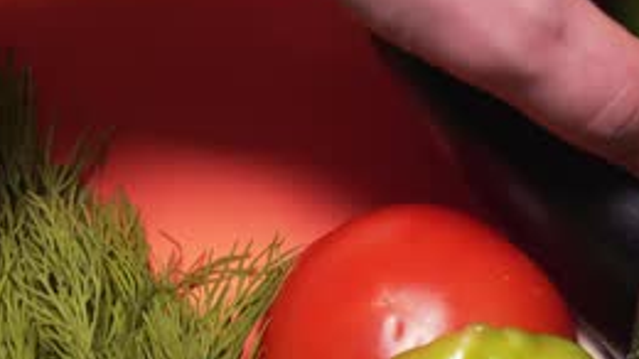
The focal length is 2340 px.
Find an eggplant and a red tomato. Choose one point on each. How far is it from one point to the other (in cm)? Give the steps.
Eggplant: pixel (586, 207), depth ≈ 53.2 cm
Red tomato: pixel (394, 301), depth ≈ 53.1 cm
Gap in the image plane ≈ 4.8 cm
Depth gap = 53.2 - 53.1 = 0.1 cm
Straight-line distance = √(gap in the image plane² + depth gap²) = √(4.8² + 0.1²) = 4.8 cm
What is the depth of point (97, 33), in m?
0.610
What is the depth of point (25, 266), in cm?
53.9
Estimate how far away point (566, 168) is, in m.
0.536
